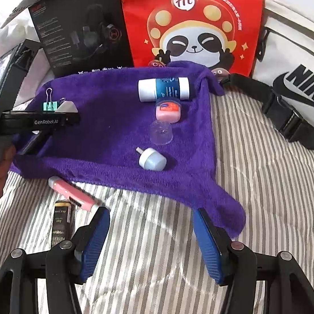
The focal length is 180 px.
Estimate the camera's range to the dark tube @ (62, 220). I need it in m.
0.165 m
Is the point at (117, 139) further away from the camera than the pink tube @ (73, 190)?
yes
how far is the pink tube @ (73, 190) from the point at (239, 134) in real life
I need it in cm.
22.7 cm
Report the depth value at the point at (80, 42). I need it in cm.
28.1 cm
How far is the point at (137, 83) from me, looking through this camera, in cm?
29.1 cm
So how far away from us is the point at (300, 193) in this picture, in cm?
16.4 cm
